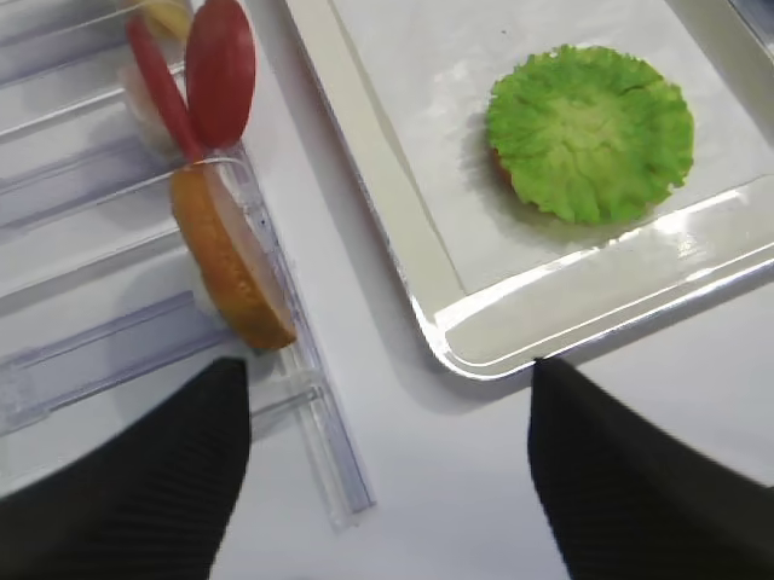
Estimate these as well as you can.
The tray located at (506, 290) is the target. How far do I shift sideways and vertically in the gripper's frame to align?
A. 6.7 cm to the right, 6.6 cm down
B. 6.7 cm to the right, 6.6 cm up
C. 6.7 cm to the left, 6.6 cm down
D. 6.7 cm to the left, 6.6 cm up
A. 6.7 cm to the right, 6.6 cm down

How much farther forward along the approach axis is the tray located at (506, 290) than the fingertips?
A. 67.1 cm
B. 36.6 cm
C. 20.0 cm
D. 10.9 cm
C. 20.0 cm

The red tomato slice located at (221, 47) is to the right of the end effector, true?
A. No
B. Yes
A. No

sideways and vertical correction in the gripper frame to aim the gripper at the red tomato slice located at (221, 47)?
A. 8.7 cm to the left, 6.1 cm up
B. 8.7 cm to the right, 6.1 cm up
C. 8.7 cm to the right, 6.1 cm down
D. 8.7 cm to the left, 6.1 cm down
A. 8.7 cm to the left, 6.1 cm up

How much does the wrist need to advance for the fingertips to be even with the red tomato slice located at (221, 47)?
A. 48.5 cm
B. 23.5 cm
B. 23.5 cm

